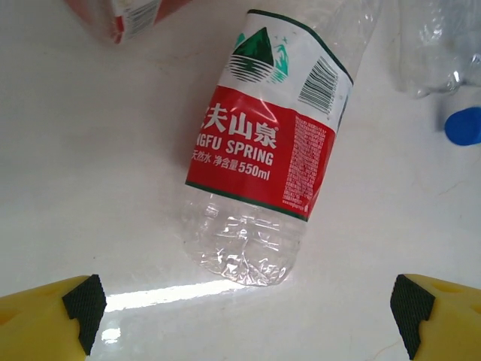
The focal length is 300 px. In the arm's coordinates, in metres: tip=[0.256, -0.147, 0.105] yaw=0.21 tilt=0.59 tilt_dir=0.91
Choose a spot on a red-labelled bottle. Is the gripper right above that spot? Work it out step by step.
Red-labelled bottle: pixel (262, 165)
Where the gripper would land: (175, 230)
Gap right in the picture ≈ 0.030 m
Gap up in the picture ≈ 0.039 m
Picture right, in the arm's axes = (cos(yaw), sin(yaw)) = (cos(0.21), sin(0.21)) = (0.978, 0.208)
Picture up, in the arm's axes = (-sin(yaw), cos(yaw)) = (-0.208, 0.978)
Move = gap right × picture right + gap up × picture up = 0.030 × (0.978, 0.208) + 0.039 × (-0.208, 0.978) = (0.021, 0.044) m
Goal = tip + move = (0.256, -0.147) + (0.021, 0.044) = (0.277, -0.103) m
Length of the move = √(0.021² + 0.044²) = 0.049 m
Lined up (within 0.02 m)? 0.049 ≥ 0.02, so no
